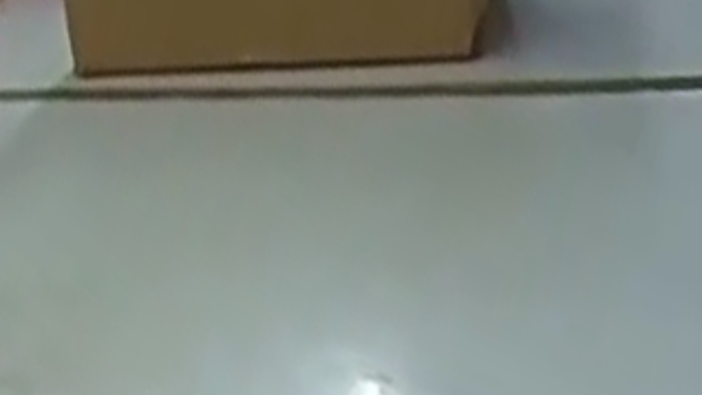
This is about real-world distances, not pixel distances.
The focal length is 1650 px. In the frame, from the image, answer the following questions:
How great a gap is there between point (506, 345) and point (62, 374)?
42.8 cm

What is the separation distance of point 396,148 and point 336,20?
4.10 inches

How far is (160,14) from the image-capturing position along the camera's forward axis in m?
1.154

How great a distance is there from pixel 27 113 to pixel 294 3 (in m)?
0.197

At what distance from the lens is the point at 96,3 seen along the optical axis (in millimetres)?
1158

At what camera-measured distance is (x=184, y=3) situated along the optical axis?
3.751 ft

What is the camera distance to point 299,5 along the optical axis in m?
1.121

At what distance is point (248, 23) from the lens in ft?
3.765

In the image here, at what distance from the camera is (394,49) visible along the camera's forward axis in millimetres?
1119

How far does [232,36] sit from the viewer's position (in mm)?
1150

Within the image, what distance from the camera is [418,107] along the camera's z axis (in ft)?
3.574

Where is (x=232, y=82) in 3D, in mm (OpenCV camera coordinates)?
(-83, -80, 1157)

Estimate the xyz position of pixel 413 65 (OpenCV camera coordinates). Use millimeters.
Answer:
(42, -88, 1109)

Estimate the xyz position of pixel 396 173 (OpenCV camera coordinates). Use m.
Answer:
(0.029, -0.016, 1.088)

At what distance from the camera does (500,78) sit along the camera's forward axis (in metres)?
1.054
